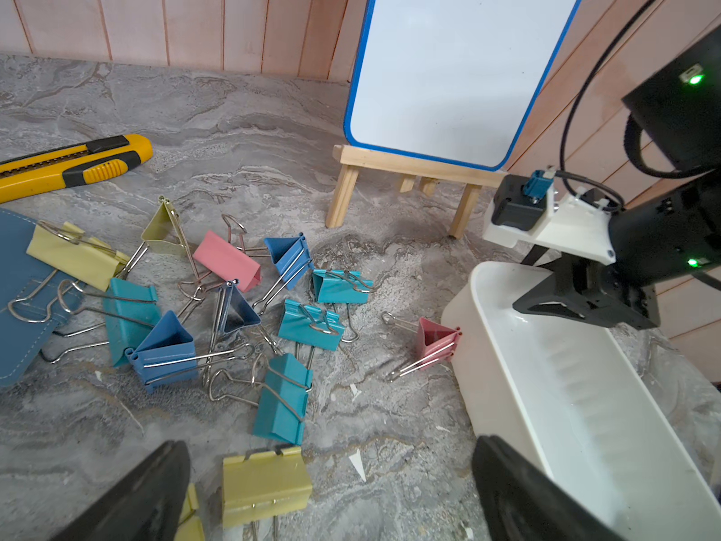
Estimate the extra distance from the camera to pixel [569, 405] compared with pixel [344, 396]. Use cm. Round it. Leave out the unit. 8
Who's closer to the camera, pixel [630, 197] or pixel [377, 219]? pixel [377, 219]
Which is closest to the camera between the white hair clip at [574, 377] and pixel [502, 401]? no white hair clip visible
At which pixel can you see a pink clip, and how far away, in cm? [434, 339], 27 cm
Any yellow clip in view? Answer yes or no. yes
